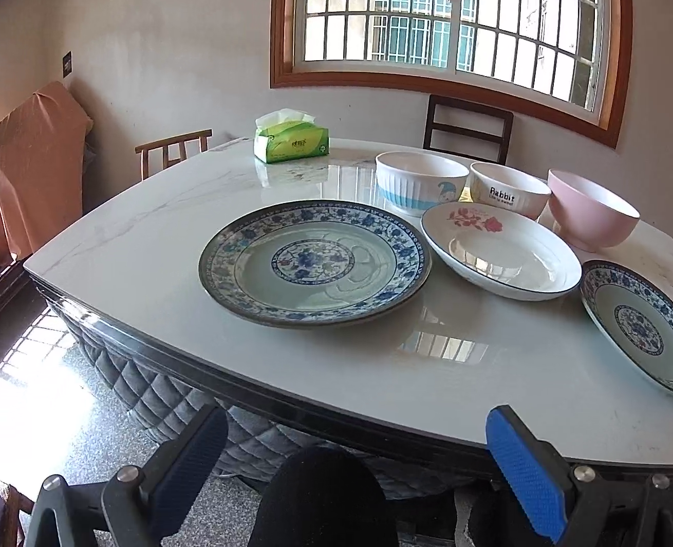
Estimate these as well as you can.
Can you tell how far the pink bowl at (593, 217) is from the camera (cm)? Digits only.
28.1
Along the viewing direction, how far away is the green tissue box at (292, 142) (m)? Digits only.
0.557
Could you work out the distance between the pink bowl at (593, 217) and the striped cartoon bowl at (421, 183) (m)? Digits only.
0.218
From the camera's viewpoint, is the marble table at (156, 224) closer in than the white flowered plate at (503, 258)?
no
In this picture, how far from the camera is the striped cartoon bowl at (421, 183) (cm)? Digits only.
31.8
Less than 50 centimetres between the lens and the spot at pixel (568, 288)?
yes
